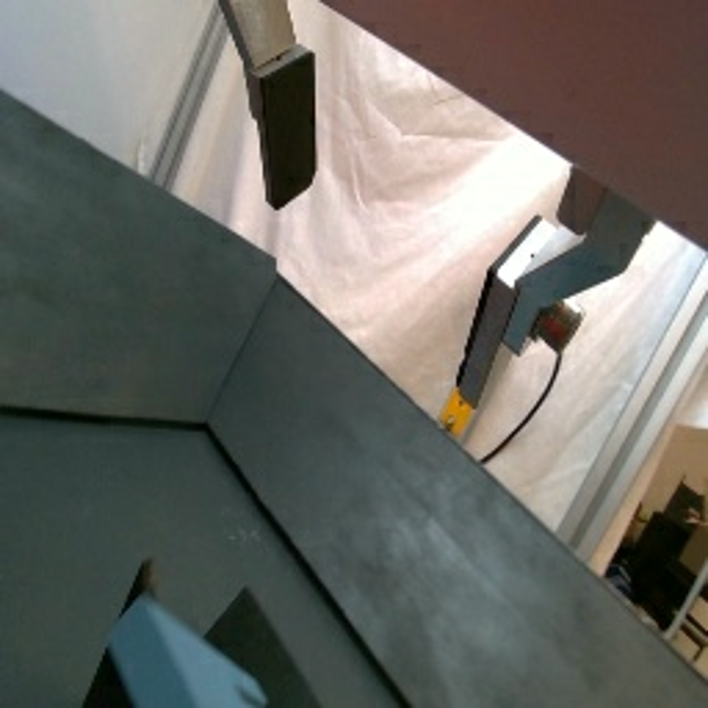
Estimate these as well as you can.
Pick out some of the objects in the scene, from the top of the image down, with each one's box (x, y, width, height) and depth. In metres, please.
1. white fabric curtain: [177, 0, 525, 528]; 0.704 m
2. yellow plastic part: [440, 387, 33, 50]; 0.565 m

